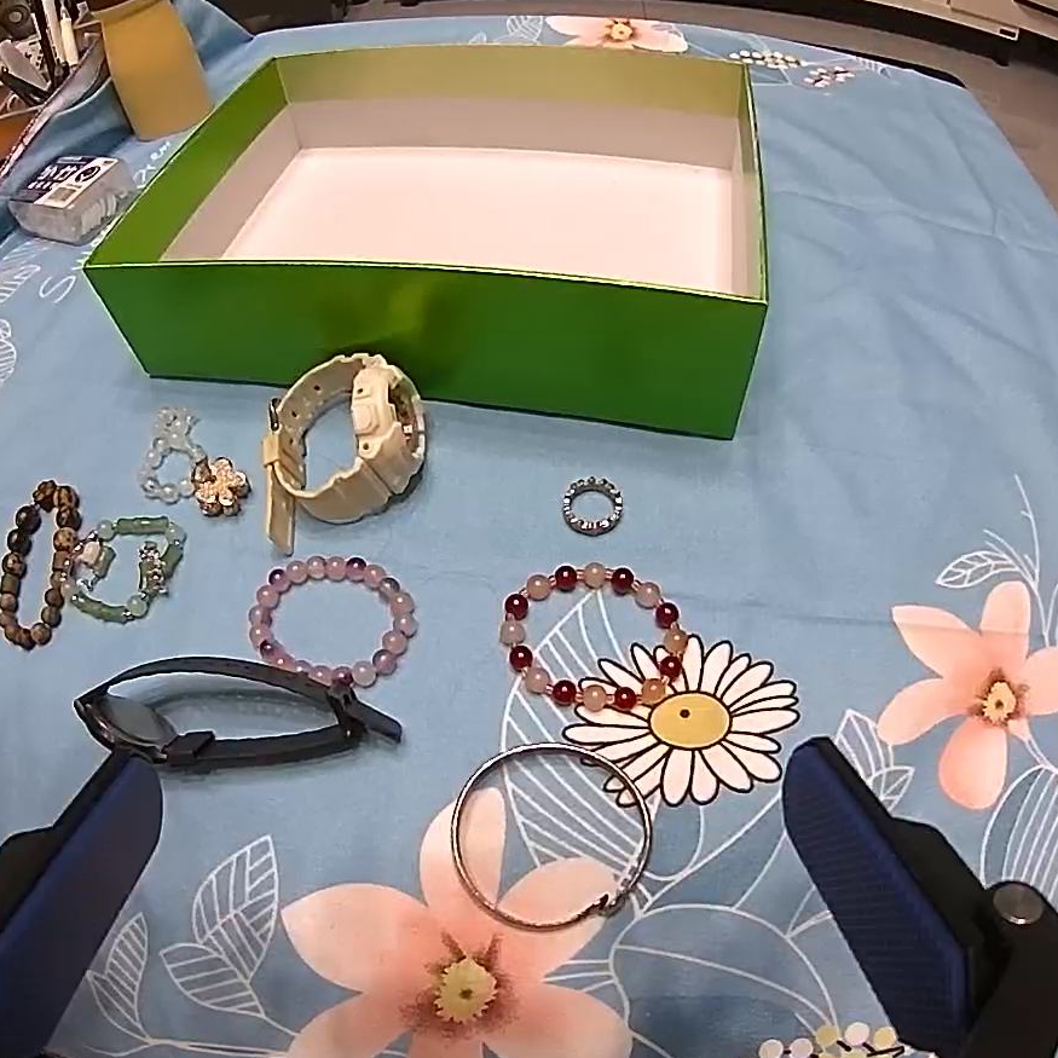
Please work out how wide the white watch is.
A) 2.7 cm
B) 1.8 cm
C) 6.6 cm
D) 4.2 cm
C
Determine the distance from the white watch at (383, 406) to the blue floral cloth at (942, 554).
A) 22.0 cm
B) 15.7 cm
A
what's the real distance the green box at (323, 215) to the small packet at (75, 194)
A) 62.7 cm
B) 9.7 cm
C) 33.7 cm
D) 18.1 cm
D
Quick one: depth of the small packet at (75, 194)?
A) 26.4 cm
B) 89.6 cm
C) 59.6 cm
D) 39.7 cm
D
